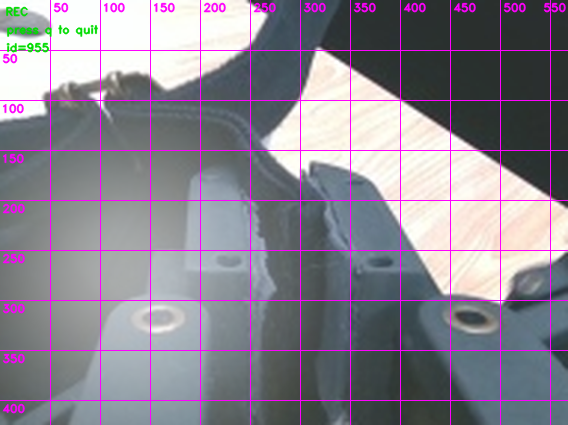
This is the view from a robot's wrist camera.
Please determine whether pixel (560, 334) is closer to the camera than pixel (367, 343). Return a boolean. False
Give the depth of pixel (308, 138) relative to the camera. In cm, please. 49.2
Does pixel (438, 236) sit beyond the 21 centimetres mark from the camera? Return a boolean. True
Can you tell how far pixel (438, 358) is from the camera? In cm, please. 6.7
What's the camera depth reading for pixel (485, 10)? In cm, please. 115.0
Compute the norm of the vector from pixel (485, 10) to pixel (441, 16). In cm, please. 7.8
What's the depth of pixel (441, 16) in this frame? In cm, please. 119.3
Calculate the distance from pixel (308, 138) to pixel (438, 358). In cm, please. 43.2
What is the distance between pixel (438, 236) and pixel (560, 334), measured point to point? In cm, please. 27.1
